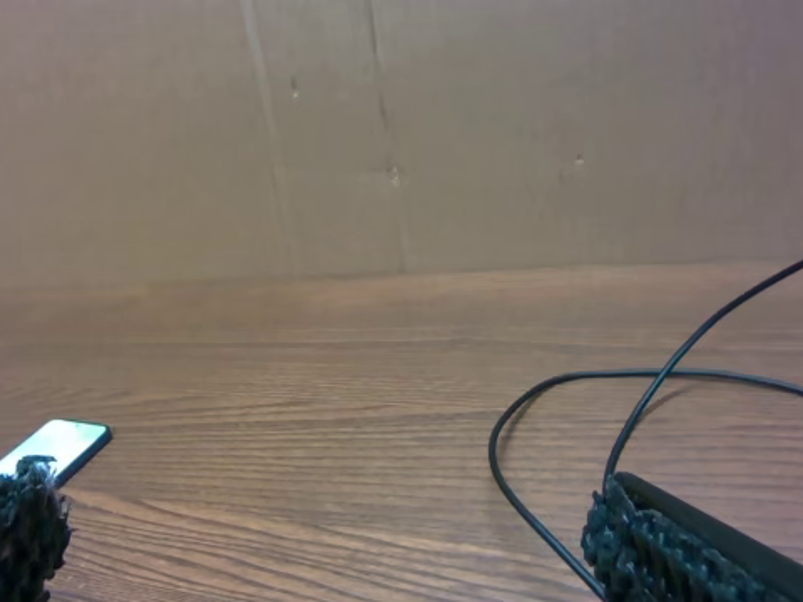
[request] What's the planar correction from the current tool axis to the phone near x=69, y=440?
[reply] left 22.6 cm, down 22.3 cm
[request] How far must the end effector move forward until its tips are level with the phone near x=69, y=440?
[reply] ~28.6 cm
